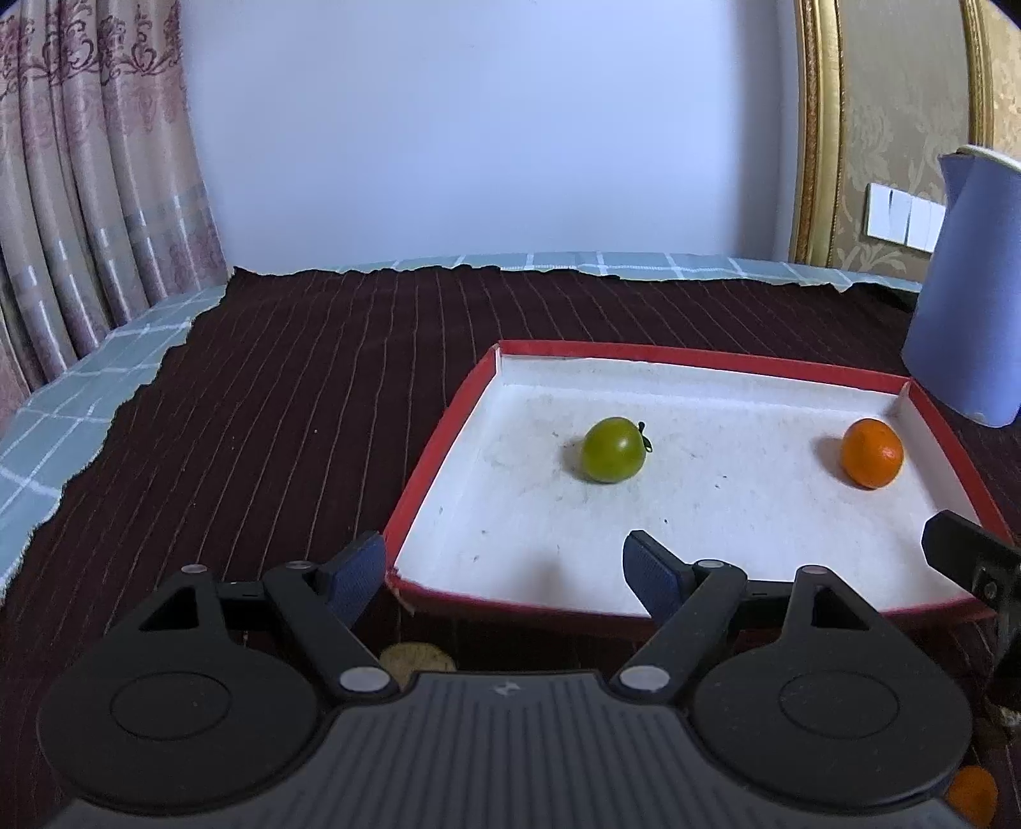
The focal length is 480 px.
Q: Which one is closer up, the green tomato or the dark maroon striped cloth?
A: The green tomato.
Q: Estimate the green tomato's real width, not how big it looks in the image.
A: 35 millimetres.
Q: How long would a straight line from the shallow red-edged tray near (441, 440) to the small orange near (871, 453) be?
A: 240 millimetres.
